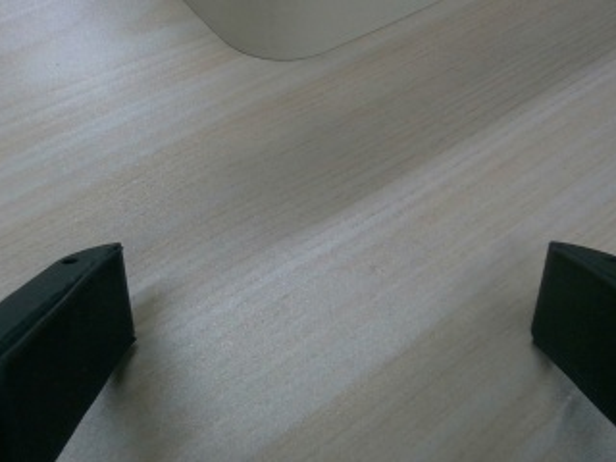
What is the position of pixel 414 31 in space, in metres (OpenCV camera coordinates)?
(0.038, -0.071, 0.149)

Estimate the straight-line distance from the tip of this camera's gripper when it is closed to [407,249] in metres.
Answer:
0.018

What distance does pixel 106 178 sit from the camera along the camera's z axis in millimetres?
116

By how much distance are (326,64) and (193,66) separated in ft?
0.146

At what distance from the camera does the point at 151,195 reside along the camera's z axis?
0.375 ft

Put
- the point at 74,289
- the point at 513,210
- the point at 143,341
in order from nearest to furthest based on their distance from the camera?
the point at 74,289, the point at 143,341, the point at 513,210

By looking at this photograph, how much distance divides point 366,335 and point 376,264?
1.9 centimetres

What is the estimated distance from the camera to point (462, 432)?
91 mm

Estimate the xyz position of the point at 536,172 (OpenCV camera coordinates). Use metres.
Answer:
(0.067, -0.017, 0.123)

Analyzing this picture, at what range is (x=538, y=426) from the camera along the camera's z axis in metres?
0.092

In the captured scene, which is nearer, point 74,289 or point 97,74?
point 74,289

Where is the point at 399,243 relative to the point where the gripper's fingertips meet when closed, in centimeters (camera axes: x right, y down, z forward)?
(1.6, -0.3, -0.2)

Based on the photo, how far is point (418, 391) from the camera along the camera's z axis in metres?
0.094

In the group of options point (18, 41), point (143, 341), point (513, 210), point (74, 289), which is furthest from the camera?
point (18, 41)

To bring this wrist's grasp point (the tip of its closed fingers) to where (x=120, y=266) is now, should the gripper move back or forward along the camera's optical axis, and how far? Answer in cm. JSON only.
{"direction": "back", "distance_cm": 3.1}

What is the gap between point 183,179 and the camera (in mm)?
117

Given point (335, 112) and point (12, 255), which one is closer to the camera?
point (12, 255)

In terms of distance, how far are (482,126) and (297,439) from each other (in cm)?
10.4

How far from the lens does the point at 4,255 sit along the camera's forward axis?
0.104m

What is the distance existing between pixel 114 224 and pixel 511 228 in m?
0.107

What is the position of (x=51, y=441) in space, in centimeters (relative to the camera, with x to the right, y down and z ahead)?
(-3.9, 3.2, 6.2)

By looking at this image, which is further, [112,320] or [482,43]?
[482,43]

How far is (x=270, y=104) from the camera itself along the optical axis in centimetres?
13.1

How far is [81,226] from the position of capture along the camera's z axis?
109 millimetres

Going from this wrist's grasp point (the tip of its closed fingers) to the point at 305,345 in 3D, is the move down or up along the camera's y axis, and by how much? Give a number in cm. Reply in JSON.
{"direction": "down", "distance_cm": 2.0}

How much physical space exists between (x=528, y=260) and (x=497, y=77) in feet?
0.216

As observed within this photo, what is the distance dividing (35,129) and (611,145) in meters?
0.175
